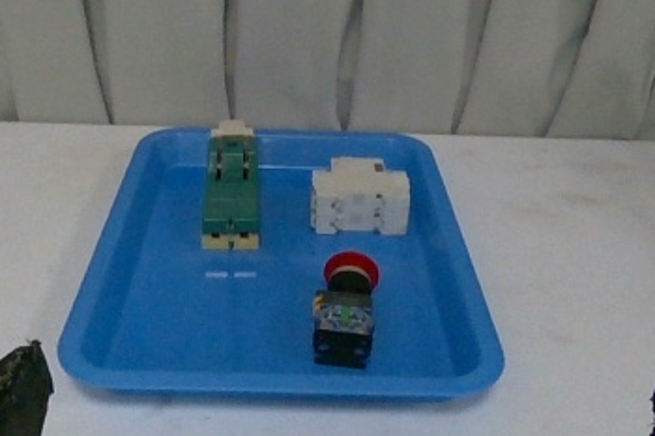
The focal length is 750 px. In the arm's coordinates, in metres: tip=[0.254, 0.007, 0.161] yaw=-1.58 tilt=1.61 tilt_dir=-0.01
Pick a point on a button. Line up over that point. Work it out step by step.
Button: at (347, 307)
Where the gripper would land: below the picture
Gap right in the picture ≈ 0.042 m
Gap up in the picture ≈ 0.303 m
Picture right, in the arm's axes = (cos(yaw), sin(yaw)) = (cos(-1.58), sin(-1.58)) = (-0.009, -1.000)
Picture up, in the arm's axes = (-sin(yaw), cos(yaw)) = (1.000, -0.009)
Move = gap right * picture right + gap up * picture up = 0.042 * (-0.009, -1.000) + 0.303 * (1.000, -0.009) = (0.303, -0.045) m
New position = tip + move = (0.254, 0.007) + (0.303, -0.045) = (0.557, -0.038) m
Length of the move = sqrt(0.303^2 + (-0.045)^2) = 0.306 m
Lined up before the move (within 0.02 m)? 0.306 >= 0.02, so no
